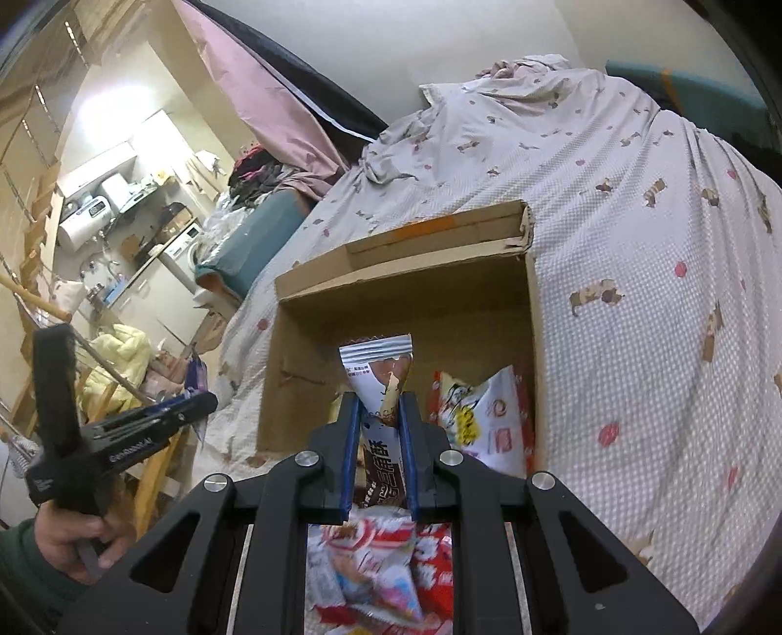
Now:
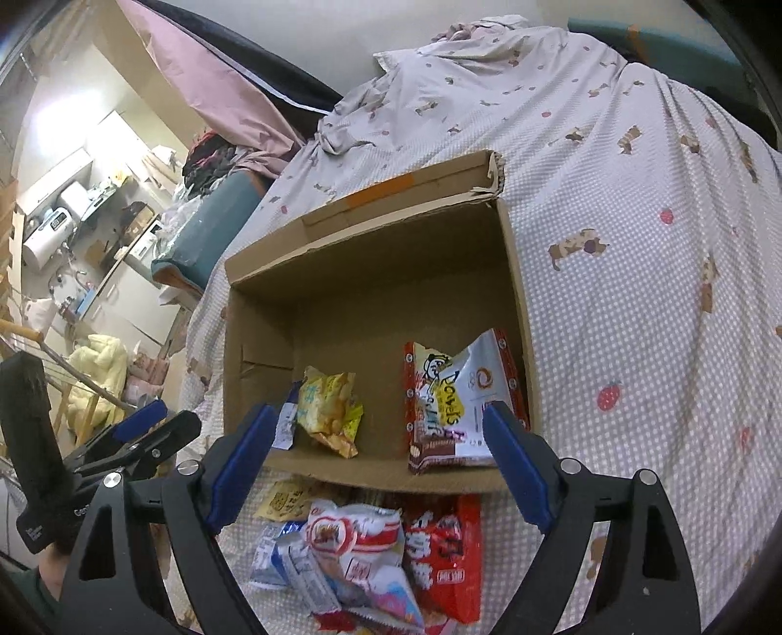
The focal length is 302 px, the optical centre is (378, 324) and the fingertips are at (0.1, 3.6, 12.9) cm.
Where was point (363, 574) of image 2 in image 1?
[375, 568]
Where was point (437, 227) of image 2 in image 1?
[471, 272]
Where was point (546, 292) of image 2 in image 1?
[563, 336]
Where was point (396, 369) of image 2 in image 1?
[424, 393]
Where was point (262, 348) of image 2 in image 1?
[299, 361]
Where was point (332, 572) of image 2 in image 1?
[343, 568]
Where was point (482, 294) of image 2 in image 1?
[505, 333]
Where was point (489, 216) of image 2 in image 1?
[517, 268]
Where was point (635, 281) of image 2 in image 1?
[644, 330]
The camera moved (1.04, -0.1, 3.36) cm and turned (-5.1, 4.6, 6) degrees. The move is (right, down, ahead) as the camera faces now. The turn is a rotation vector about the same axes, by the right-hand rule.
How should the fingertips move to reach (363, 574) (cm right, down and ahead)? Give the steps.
Match in image 1: (375, 568)
Lens distortion: too large to triangulate
Depth by eye: about 13.9 cm
Right of the camera: about -1.0 cm
Down from the camera: about 15.5 cm
Offset = (right, down, depth) - fingertips = (-1.0, 15.5, 13.9) - (0.1, 3.6, 12.9) = (-1.1, 11.9, 1.0) cm
Between the fingers? no
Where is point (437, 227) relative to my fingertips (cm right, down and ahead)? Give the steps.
Match in image 1: (471, 272)
Lens distortion: too large to triangulate
Depth by eye: about 21.1 cm
Right of the camera: about 4.3 cm
Down from the camera: about -7.1 cm
Offset = (right, down, depth) - fingertips = (4.3, -7.1, 21.1) - (0.1, 3.6, 12.9) = (4.2, -10.7, 8.2) cm
Between the fingers? no
